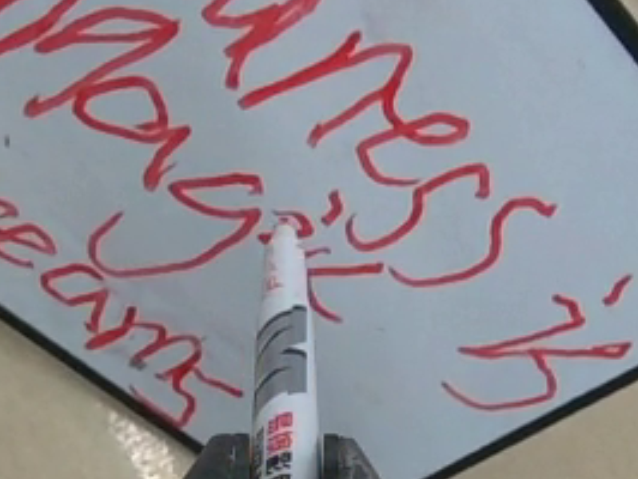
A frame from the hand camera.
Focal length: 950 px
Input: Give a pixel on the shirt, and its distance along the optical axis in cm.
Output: not in view
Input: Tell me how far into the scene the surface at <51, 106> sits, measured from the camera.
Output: 26.8 cm
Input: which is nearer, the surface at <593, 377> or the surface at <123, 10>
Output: the surface at <123, 10>
